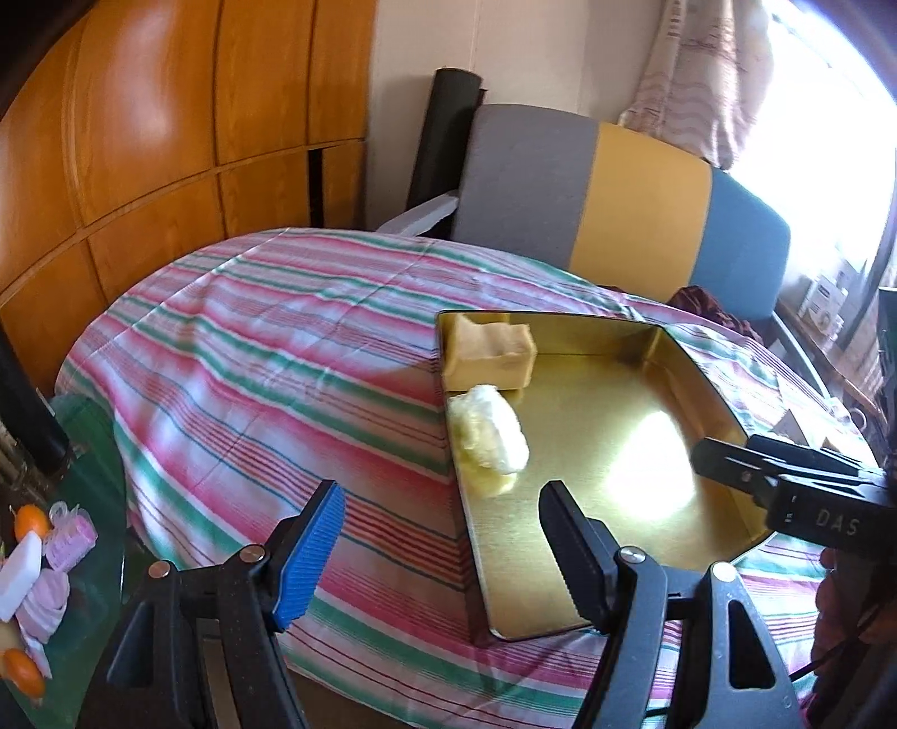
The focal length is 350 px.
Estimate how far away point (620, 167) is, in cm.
74.4
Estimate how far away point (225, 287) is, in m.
0.451
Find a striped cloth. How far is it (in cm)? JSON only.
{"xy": [272, 363], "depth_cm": 33.3}
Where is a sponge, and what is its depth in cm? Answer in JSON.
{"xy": [496, 353], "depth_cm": 28.7}
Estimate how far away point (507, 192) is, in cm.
90.1
